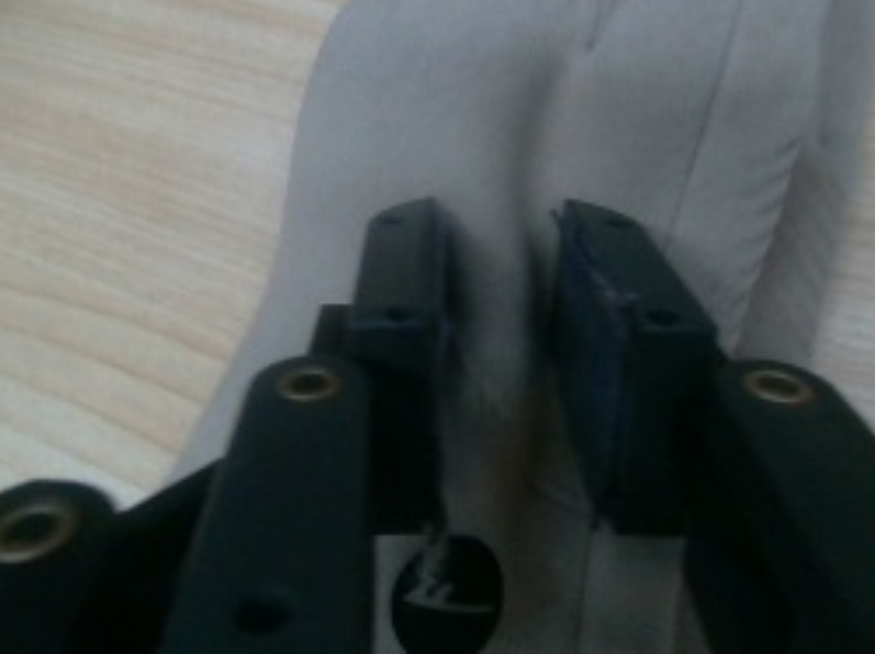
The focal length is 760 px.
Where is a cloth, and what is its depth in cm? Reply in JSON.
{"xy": [600, 47], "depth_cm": 10.8}
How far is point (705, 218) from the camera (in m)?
0.10
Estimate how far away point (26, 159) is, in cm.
17.5
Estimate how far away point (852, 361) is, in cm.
12.0
